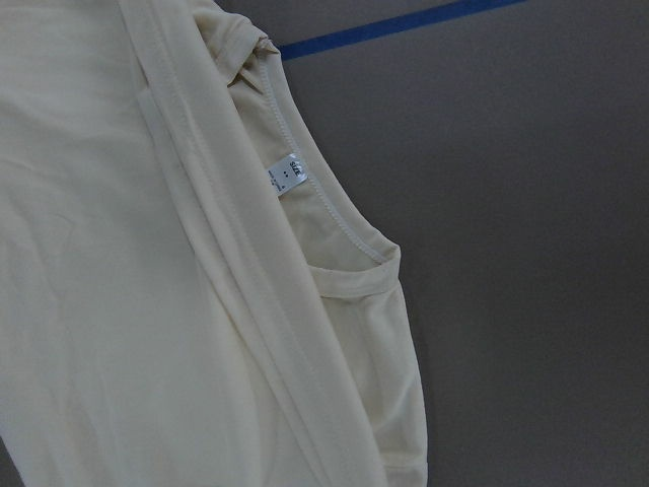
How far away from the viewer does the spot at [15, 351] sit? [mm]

approx. 326 millimeters

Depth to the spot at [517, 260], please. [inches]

approx. 11.2 inches

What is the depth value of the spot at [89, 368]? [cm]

approx. 32.0 centimeters

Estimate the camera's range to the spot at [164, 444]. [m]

approx. 0.307 meters

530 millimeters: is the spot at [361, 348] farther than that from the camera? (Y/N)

N

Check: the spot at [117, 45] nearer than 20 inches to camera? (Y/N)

Y

